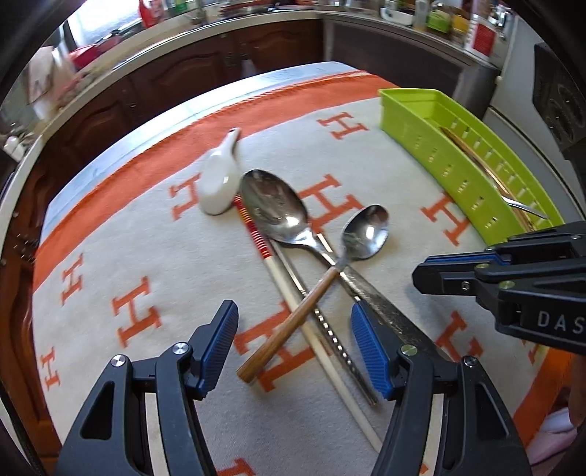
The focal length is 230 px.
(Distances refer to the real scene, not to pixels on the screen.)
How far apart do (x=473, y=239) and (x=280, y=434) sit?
20.9cm

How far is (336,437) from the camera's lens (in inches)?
3.84

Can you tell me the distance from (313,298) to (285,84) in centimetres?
33.4

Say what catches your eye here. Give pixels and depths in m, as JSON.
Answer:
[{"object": "green tray", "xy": [440, 147], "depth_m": 0.152}, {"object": "white-and-red chopstick", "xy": [293, 293], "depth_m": 0.138}, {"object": "metal chopstick", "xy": [330, 337], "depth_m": 0.124}, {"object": "white ceramic spoon", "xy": [220, 176], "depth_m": 0.170}, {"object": "wooden-handled spoon", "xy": [322, 286], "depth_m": 0.134}, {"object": "big steel spoon", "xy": [278, 209], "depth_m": 0.150}]

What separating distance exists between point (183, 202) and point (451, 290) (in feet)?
0.69

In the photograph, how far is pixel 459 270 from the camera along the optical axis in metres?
0.09

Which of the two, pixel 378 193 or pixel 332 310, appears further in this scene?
pixel 378 193

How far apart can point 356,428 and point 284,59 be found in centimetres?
101.6

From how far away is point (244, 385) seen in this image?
0.12 m

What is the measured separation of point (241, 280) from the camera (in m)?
0.15

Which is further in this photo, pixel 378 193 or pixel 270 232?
pixel 378 193

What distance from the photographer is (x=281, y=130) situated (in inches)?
8.63

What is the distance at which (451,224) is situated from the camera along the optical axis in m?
0.16

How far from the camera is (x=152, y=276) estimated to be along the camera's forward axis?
0.495 ft

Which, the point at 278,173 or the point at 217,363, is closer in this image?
the point at 217,363

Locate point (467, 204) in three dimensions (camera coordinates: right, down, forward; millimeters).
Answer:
(156, -39, 153)

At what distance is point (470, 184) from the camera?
5.50 inches

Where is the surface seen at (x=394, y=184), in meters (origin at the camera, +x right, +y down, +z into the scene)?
(0.090, -0.056, 0.178)
